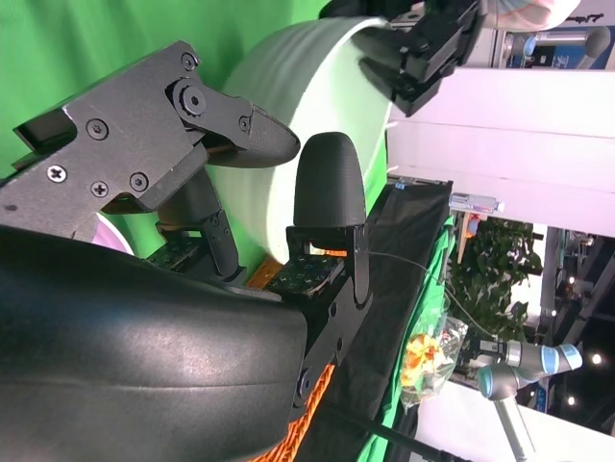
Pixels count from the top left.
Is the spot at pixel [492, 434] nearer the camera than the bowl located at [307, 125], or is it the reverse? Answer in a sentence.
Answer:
The bowl located at [307, 125] is closer.
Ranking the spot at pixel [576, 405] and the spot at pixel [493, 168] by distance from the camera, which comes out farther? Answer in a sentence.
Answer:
I think the spot at pixel [576, 405].
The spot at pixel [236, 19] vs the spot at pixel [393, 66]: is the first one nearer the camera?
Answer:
no
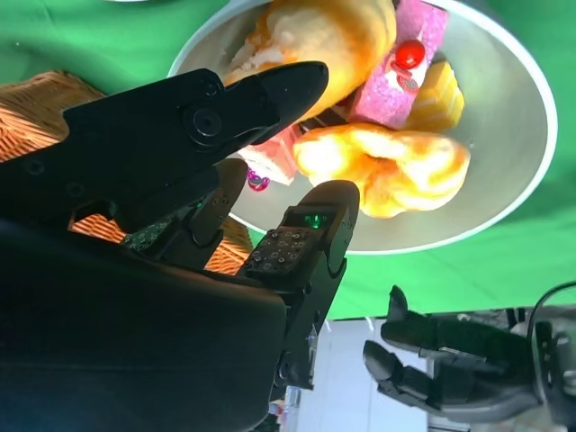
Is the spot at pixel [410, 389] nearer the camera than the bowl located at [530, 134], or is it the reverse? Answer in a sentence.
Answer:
The bowl located at [530, 134] is closer.
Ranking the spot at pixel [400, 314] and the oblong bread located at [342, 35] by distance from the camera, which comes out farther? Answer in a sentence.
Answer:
I think the spot at pixel [400, 314].
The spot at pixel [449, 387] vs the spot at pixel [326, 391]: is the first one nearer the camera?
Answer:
yes
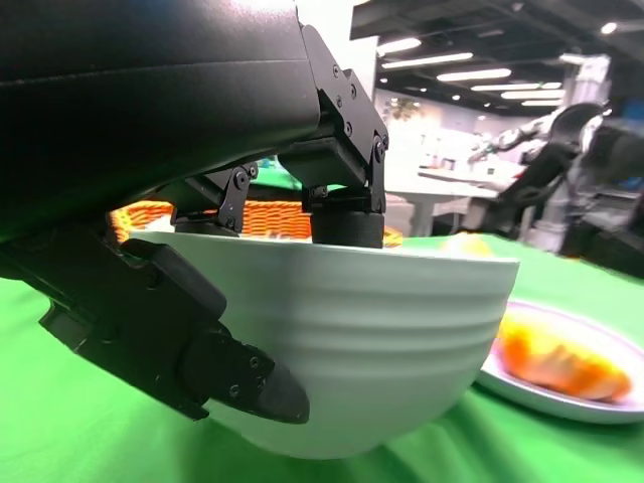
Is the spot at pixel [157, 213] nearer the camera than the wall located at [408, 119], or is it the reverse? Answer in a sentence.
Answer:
The spot at pixel [157, 213] is closer.
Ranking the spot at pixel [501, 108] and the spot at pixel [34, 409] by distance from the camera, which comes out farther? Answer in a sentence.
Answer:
I think the spot at pixel [501, 108].
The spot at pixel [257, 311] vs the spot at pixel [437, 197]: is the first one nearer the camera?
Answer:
yes
